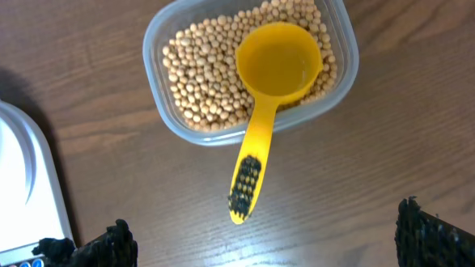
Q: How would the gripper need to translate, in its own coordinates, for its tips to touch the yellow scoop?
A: 1.8 centimetres to the right, then 4.9 centimetres up, then 15.5 centimetres forward
